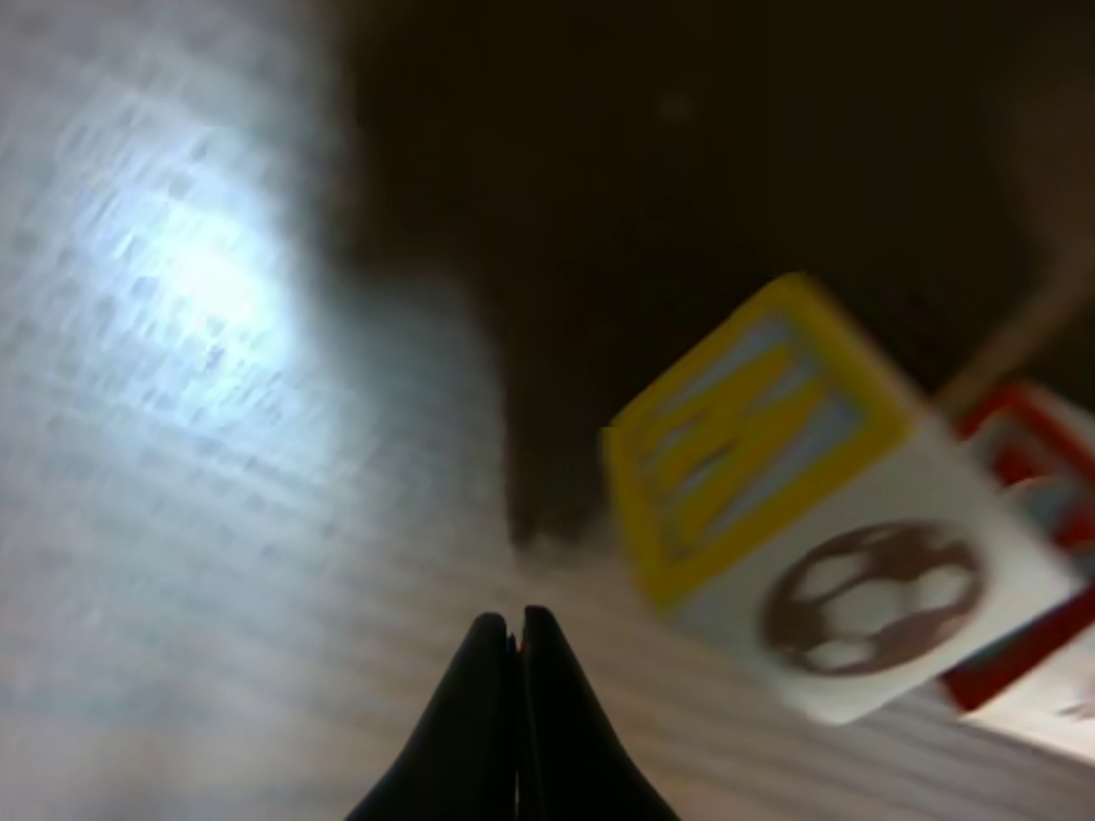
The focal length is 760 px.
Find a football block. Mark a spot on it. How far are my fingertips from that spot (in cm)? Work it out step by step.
Where the fingertips would meet: pixel (498, 675), depth: about 9.5 cm
Football block: pixel (838, 552), depth: about 6.9 cm
Ahead = object depth - fingertip depth = 6.9 - 9.5 = -2.6 cm
Right of the fingertips: about 3.1 cm
Down from the fingertips: about -2.1 cm
Straight-line distance = sqrt(ahead^2 + right^2 + down^2) = sqrt((-2.6)^2 + 3.1^2 + (-2.1)^2) = 4.6 cm
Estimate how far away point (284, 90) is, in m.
0.071
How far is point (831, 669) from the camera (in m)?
0.075
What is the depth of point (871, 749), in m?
0.138
